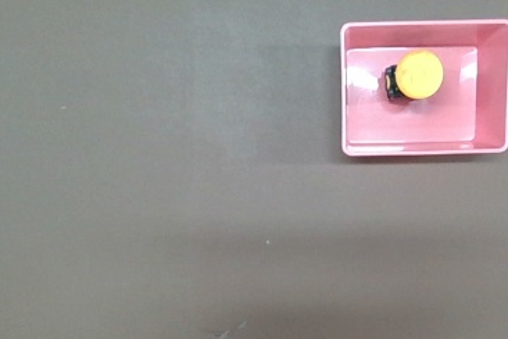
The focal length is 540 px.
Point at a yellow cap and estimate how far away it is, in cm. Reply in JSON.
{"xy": [421, 71], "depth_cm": 43.6}
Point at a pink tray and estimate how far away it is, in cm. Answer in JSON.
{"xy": [464, 120], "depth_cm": 52.1}
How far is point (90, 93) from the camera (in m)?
0.514
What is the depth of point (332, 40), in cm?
50.8
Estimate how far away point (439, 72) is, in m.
0.437
